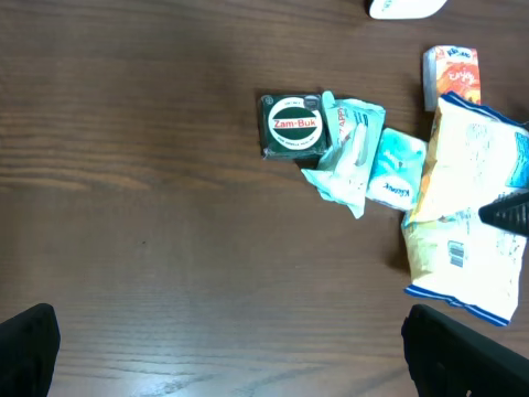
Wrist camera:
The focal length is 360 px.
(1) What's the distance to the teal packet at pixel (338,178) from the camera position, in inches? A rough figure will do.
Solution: 14
